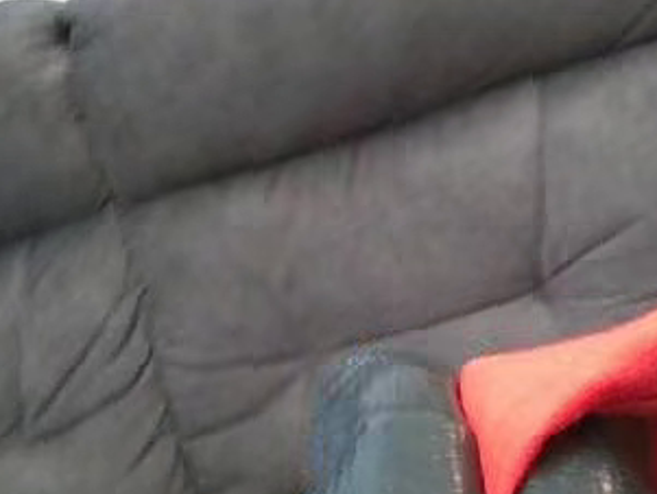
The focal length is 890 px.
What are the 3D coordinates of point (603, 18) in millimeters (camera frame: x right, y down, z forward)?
(258, -213, 834)

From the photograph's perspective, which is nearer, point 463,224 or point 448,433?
point 448,433

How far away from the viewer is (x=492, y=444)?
0.227 feet

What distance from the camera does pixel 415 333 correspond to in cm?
85.3

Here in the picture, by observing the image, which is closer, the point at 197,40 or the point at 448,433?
the point at 448,433

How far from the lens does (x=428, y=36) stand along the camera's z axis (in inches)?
32.72

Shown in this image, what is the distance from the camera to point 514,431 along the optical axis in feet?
0.224

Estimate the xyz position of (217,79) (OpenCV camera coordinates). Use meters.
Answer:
(-0.102, -0.152, 0.848)

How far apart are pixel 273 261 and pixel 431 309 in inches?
6.24

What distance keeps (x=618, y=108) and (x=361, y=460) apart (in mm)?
828

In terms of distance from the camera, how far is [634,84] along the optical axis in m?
0.839

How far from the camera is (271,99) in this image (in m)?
0.849

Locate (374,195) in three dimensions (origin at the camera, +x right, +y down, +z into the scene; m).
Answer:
(0.045, -0.048, 0.857)

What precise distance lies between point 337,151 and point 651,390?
81.2 cm

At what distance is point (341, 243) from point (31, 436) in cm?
36.1

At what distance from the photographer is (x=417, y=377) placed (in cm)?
7.7

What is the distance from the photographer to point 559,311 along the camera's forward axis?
2.748 ft

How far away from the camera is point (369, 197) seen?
0.857 meters

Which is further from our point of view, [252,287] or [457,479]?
[252,287]

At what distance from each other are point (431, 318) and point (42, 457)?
1.336 ft

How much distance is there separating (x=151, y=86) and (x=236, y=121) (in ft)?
0.277
